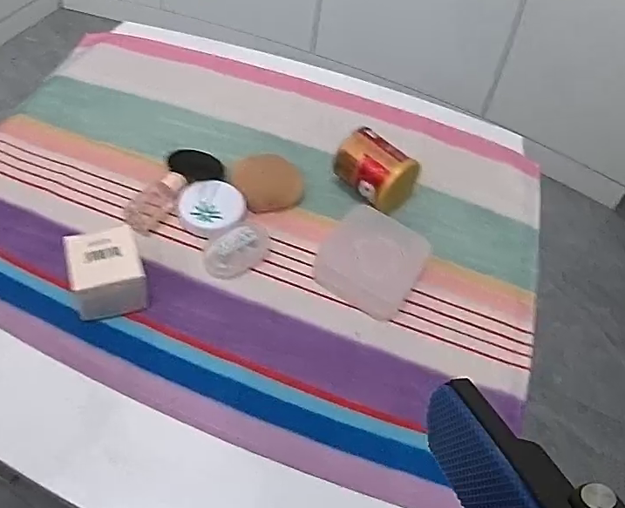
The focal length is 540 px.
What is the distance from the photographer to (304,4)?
4.109 ft

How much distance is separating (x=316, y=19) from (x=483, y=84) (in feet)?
1.471

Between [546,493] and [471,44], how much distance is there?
4.121 feet

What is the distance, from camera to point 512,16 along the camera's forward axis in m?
1.073

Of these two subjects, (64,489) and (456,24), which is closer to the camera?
(64,489)

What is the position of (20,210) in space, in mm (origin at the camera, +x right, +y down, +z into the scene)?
(-262, -38, 433)

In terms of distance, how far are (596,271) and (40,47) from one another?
1.631 m

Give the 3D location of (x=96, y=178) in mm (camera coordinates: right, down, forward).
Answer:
(-201, -71, 471)

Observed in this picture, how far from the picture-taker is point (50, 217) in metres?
0.433

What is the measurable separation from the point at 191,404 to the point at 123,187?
0.721ft

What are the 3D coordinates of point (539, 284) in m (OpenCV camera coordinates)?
(0.497, 0.070, 1.096)

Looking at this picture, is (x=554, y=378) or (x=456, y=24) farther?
(x=456, y=24)

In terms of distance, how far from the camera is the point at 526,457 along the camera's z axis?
0.084 meters

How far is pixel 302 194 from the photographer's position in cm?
49.7

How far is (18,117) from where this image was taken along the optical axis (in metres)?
0.507

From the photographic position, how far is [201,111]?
55.2 cm

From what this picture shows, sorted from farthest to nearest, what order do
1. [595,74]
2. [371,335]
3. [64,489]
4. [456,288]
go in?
[595,74], [456,288], [371,335], [64,489]

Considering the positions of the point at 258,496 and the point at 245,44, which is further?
the point at 245,44

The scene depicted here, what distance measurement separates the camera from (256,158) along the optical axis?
497 mm

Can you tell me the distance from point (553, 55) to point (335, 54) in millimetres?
564

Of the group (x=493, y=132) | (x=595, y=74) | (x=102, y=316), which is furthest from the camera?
(x=595, y=74)

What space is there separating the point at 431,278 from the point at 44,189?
0.361 meters

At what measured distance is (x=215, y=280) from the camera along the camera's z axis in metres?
0.426
